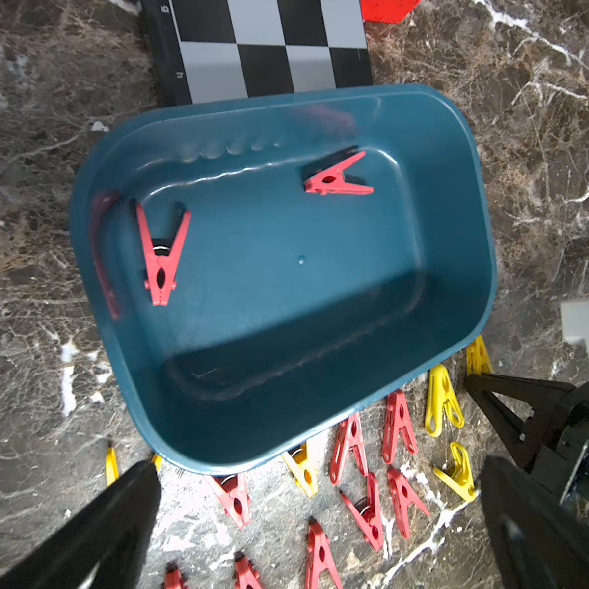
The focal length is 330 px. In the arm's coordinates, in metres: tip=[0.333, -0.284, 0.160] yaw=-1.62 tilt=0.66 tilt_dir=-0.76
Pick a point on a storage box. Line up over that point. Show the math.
Storage box: at (285, 306)
Spot straight below the gripper: (220, 371)
Gap right in the picture ≈ 0.045 m
Gap up in the picture ≈ 0.039 m
Picture right, in the arm's axes = (cos(yaw), sin(yaw)) = (cos(-1.62), sin(-1.62)) = (-0.049, -0.999)
Picture up, in the arm's axes = (-sin(yaw), cos(yaw)) = (0.999, -0.049)
Move = gap right × picture right + gap up × picture up = 0.045 × (-0.049, -0.999) + 0.039 × (0.999, -0.049) = (0.037, -0.047) m
New position = tip + move = (0.333, -0.284) + (0.037, -0.047) = (0.370, -0.331) m
Length of the move = √(0.037² + (-0.047)²) = 0.060 m
Lined up to begin with (within 0.02 m)? 0.060 ≥ 0.02, so no
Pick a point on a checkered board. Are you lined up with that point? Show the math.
Checkered board: at (260, 45)
Spot straight below the gripper: (220, 371)
Gap right in the picture ≈ 0.017 m
Gap up in the picture ≈ 0.189 m
Picture right, in the arm's axes = (cos(yaw), sin(yaw)) = (cos(-1.62), sin(-1.62)) = (-0.049, -0.999)
Picture up, in the arm's axes = (-sin(yaw), cos(yaw)) = (0.999, -0.049)
Move = gap right × picture right + gap up × picture up = 0.017 × (-0.049, -0.999) + 0.189 × (0.999, -0.049) = (0.188, -0.026) m
New position = tip + move = (0.333, -0.284) + (0.188, -0.026) = (0.521, -0.310) m
Length of the move = √(0.188² + (-0.026)²) = 0.190 m
Lined up (within 0.02 m)? 0.190 ≥ 0.02, so no
